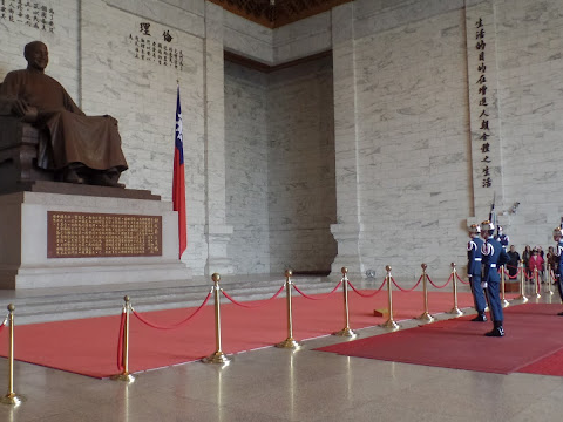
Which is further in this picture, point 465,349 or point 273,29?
point 273,29

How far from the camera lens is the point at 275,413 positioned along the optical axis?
2.69m

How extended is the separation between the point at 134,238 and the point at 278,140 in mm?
7675

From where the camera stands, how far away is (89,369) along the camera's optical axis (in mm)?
3607

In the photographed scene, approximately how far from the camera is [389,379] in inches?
132

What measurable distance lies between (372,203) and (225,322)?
742cm

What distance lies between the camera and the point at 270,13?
1431cm

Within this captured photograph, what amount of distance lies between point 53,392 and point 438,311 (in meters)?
4.80

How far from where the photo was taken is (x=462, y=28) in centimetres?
1171

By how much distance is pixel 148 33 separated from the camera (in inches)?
454

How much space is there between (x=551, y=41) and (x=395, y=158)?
3.51 metres

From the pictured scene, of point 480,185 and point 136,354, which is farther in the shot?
point 480,185

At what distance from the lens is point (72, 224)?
297 inches

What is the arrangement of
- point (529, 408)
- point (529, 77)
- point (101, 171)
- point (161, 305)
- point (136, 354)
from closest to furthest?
point (529, 408) → point (136, 354) → point (161, 305) → point (101, 171) → point (529, 77)

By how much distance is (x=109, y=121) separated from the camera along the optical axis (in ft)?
27.4

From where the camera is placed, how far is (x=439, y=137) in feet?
38.9

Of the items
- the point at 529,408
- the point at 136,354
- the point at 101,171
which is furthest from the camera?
the point at 101,171

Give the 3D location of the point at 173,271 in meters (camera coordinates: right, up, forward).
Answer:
(-1.62, -0.90, 8.72)

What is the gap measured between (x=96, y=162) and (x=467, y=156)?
7.06 meters

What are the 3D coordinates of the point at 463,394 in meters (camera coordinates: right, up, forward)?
(0.91, -0.92, 2.99)

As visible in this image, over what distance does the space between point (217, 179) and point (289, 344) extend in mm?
8346

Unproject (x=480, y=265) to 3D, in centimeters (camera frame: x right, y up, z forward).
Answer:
(179, -49, 543)

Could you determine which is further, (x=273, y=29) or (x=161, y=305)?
(x=273, y=29)
